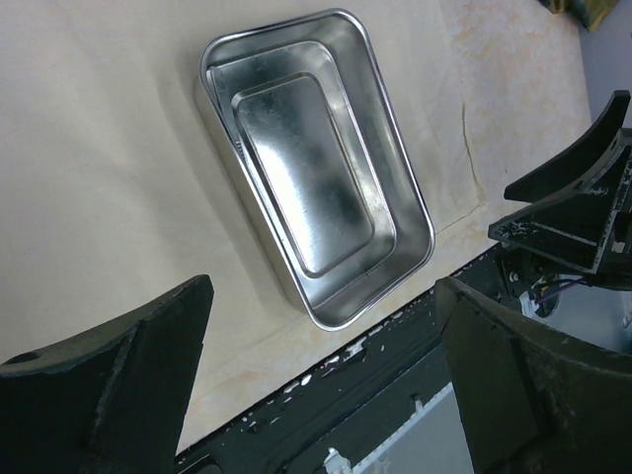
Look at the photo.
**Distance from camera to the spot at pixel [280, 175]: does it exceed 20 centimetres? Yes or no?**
yes

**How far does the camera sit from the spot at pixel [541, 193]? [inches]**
Its depth is about 14.1 inches.

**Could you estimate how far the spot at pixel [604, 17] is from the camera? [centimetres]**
I'd estimate 64.5 centimetres.

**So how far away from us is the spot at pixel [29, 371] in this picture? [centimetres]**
I'd say 6.1 centimetres.

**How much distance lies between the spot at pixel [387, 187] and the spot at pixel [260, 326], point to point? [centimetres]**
Looks like 18.3 centimetres.

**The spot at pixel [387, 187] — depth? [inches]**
Roughly 15.2 inches.

